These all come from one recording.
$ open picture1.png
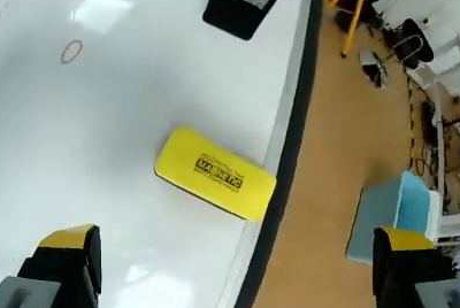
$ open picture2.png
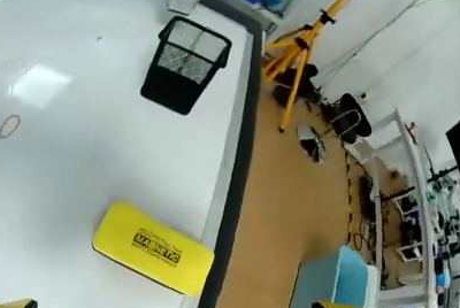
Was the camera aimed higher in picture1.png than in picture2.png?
no
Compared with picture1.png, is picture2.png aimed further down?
no
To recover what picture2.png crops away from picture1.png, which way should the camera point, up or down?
down
